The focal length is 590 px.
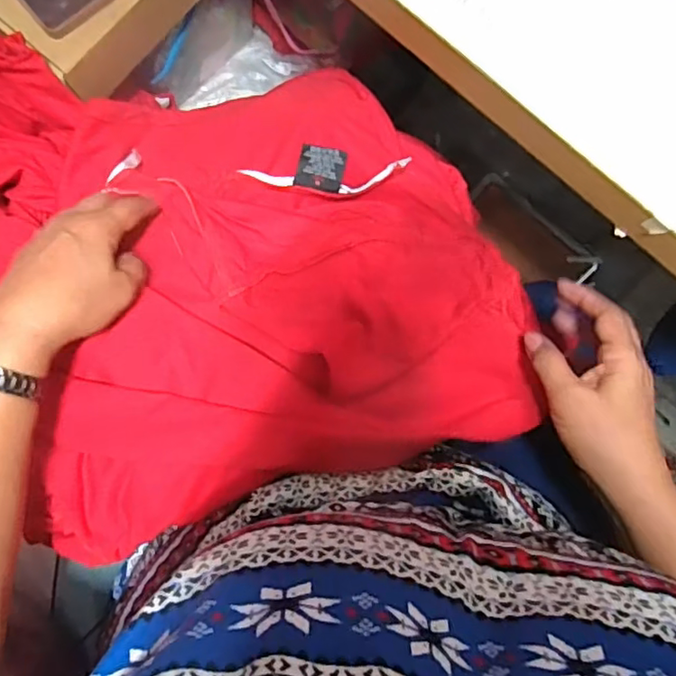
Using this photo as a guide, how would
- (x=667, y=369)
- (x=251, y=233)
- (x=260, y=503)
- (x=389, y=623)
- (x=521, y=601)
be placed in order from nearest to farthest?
(x=389, y=623), (x=521, y=601), (x=260, y=503), (x=251, y=233), (x=667, y=369)

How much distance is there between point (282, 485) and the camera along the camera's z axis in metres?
0.376

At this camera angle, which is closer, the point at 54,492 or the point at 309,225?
the point at 54,492

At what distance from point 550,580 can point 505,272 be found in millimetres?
322

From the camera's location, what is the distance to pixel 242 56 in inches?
27.90

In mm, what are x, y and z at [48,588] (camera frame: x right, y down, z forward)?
(-250, 212, 510)

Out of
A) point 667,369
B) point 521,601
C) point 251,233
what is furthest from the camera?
point 667,369

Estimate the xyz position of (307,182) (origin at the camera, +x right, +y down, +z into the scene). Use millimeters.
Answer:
(-24, -118, 431)

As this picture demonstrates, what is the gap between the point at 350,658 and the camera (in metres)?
0.213

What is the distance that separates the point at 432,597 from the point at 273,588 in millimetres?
63

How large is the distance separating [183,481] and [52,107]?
0.329m

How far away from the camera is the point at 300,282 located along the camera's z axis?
0.411m

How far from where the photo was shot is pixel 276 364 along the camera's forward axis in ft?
1.285

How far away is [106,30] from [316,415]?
0.363 m

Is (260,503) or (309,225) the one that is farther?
(309,225)

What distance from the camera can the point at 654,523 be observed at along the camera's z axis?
1.243 feet

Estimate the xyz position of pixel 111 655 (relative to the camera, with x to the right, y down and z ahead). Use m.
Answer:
(-0.088, 0.120, 0.233)

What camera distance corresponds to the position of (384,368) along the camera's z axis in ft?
1.331

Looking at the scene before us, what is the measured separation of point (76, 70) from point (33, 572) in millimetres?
428

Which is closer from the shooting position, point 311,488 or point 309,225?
point 311,488

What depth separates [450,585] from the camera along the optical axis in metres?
0.254

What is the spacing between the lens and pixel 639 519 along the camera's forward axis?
15.04 inches

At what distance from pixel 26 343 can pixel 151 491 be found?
0.126 metres
